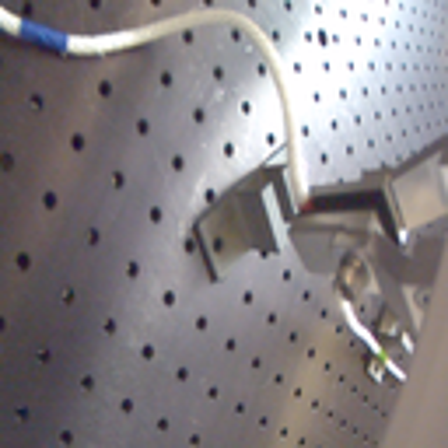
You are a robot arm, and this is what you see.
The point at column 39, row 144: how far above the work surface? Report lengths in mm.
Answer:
0 millimeters.
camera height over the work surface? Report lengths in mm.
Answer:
176 millimeters.
